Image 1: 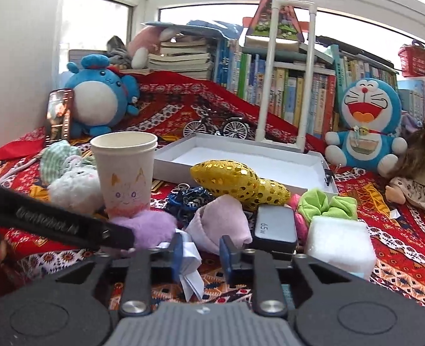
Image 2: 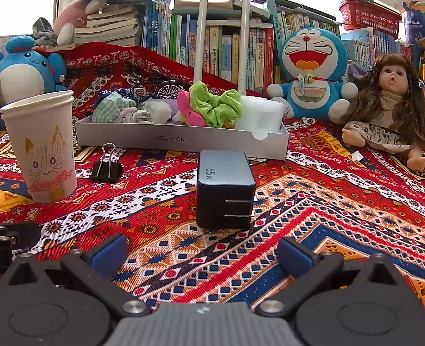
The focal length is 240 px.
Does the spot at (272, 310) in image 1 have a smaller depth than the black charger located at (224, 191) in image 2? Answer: Yes.
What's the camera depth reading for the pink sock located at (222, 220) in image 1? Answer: 0.203 meters.
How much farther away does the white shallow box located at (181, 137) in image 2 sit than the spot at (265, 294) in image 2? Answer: 0.170 meters.
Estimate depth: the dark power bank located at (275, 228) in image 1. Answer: 0.211 meters.
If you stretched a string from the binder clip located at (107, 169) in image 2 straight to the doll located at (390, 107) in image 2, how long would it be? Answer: 0.495 meters.
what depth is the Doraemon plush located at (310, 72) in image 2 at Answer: 0.466 meters.
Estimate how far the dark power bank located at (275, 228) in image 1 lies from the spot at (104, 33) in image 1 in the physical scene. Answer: 0.877 meters.
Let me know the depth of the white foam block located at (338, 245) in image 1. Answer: 0.174 meters.
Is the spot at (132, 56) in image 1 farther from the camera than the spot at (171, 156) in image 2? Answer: Yes.
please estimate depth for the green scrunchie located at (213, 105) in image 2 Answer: 0.332 meters.
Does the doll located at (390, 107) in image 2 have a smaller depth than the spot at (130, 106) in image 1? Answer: Yes.
